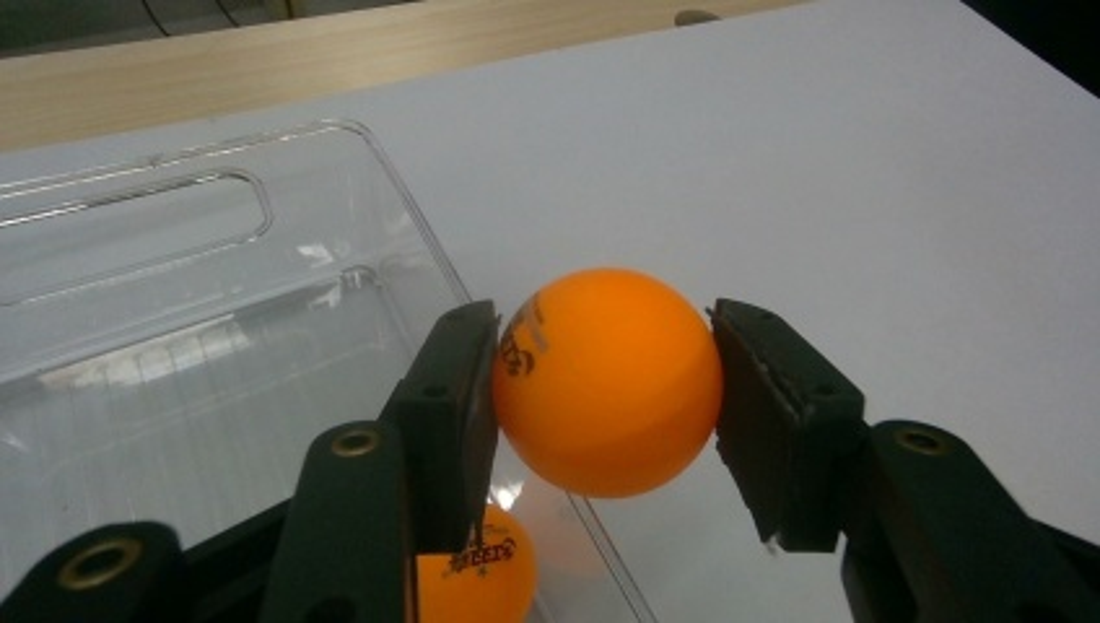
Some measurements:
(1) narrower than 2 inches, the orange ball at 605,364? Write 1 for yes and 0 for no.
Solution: 1
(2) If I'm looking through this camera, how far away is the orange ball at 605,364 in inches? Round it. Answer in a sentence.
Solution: From where the picture was taken, the orange ball at 605,364 is about 3 inches away.
